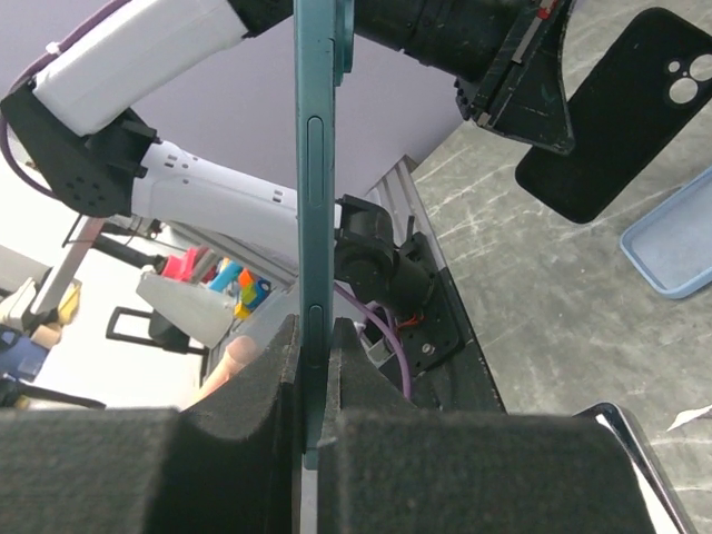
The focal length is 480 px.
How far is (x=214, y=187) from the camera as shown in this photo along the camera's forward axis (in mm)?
441

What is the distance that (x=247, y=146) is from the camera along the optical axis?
29.15 inches

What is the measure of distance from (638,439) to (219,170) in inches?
15.78

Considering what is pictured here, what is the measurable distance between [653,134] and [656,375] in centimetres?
17.5

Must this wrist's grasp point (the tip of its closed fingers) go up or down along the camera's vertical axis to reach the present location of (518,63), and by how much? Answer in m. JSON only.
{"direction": "up", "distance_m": 0.155}

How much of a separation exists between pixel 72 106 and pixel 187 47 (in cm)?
11.1

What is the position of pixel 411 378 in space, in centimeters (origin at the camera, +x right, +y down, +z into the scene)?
(5.8, 11.8, 51.2)

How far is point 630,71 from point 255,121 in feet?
1.684

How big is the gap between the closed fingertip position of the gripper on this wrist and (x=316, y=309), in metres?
0.038

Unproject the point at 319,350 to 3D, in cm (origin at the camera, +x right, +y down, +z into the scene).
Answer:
(-0.8, 1.9, 11.1)

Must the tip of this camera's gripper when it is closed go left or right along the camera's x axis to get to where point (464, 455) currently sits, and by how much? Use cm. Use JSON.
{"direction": "right", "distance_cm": 1.8}

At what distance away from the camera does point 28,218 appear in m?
2.866

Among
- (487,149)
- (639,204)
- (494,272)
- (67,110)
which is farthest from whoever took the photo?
(487,149)

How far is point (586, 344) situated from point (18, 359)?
2833 mm

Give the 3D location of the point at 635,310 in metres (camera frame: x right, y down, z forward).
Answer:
(0.214, 0.034, 0.376)

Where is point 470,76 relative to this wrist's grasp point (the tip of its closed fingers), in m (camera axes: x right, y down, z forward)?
(0.090, -0.152, 0.190)

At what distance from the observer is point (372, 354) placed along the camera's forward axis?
58.2cm

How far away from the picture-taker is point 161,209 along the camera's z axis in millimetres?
439

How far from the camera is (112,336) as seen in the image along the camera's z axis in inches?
73.39

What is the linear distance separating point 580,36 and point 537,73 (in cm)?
32.8

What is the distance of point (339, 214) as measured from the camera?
489 millimetres

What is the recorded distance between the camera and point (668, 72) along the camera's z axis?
342mm

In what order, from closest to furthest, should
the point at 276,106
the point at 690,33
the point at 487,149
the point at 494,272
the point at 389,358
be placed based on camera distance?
1. the point at 690,33
2. the point at 494,272
3. the point at 389,358
4. the point at 487,149
5. the point at 276,106

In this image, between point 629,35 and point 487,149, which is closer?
point 629,35

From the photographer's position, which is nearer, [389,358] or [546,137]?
[546,137]

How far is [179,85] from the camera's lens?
2.194 feet

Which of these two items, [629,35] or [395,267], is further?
[395,267]
